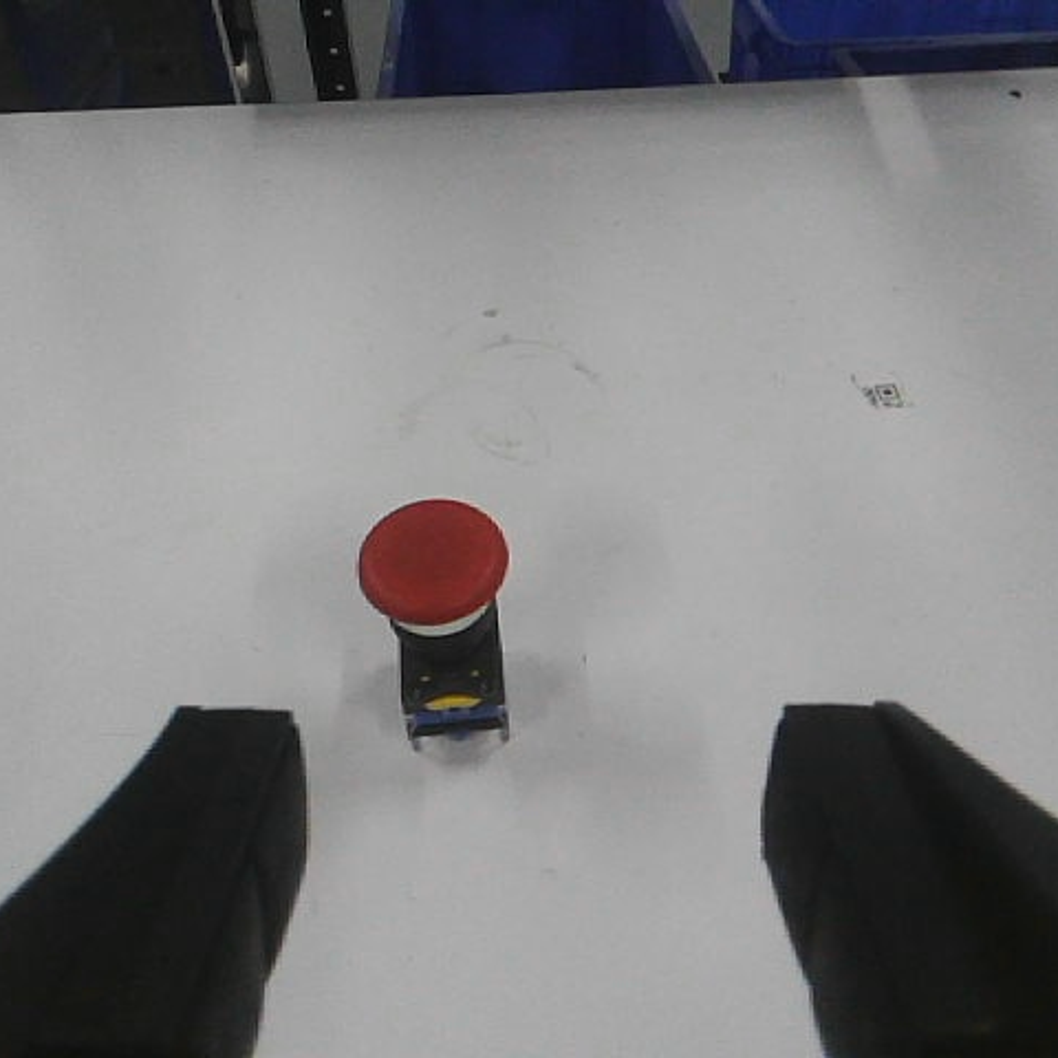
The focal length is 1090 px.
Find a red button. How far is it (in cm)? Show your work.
Position in the image: (435, 560)
Edge pixels: (360, 562), (508, 562)
Apparent span = 508 - 360 = 148 px
Physical span ≈ 3.7 cm
Depth = focal length * physical span / apparent span = 1090 * 3.7 / 148 = 27.2 cm
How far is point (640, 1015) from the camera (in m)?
0.27
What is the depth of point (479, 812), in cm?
30.3
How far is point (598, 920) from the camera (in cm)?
28.3
